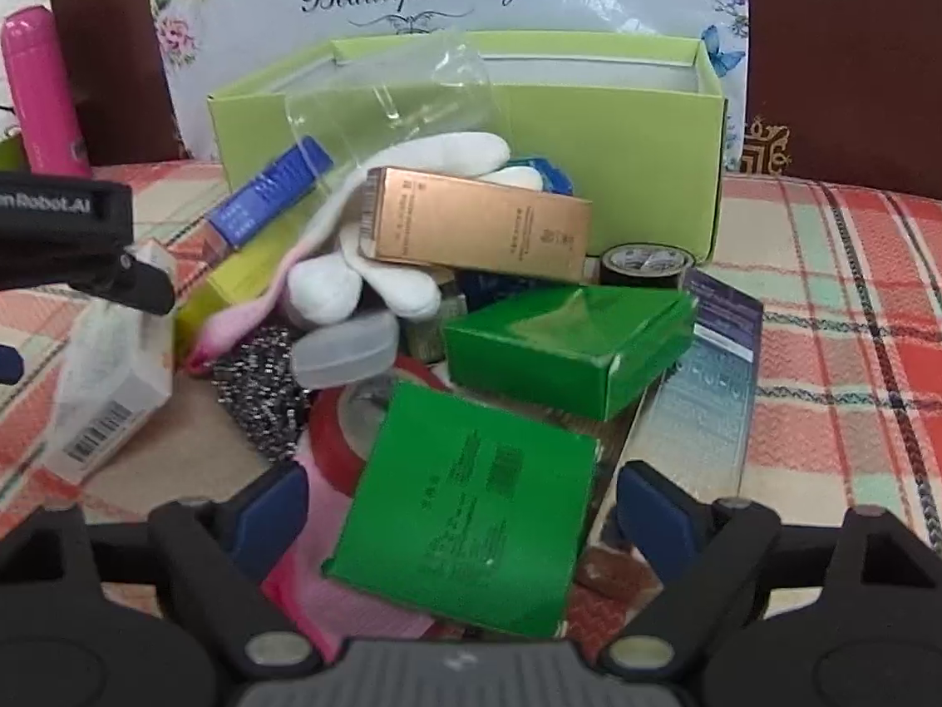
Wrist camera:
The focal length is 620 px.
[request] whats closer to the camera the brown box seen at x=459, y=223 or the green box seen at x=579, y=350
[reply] The green box.
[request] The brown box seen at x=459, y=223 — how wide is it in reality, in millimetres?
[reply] 30 mm.
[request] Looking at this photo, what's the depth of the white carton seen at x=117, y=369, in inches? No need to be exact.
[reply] 8 in.
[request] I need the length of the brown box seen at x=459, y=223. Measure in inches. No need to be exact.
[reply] 3 in.
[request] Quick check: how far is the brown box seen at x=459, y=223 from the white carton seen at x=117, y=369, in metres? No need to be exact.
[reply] 0.14 m.
